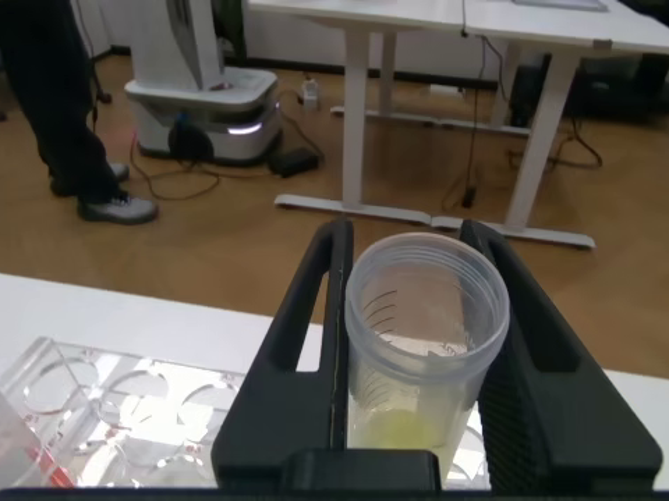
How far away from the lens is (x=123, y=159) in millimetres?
2046

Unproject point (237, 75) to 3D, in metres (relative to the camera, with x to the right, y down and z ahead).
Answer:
(-0.426, -0.778, 2.059)

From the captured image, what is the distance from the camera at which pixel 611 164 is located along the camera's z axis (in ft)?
6.785

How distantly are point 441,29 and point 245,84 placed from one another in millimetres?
1045

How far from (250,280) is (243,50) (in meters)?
2.009

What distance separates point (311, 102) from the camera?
2496 millimetres

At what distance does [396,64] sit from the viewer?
2.954 metres

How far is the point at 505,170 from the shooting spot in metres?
2.006

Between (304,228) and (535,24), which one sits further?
(304,228)

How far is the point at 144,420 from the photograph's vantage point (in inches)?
9.04

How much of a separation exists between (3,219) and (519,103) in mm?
2370

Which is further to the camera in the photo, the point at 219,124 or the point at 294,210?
the point at 219,124

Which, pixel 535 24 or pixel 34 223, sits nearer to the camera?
pixel 535 24

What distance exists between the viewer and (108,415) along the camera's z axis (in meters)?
0.248

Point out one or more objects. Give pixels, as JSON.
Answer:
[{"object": "tube", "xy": [425, 334]}]

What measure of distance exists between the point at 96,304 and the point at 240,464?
0.329 m

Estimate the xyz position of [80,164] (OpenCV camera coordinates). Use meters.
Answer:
(-0.807, -0.273, 1.508)

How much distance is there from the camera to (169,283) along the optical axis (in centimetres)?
141.5
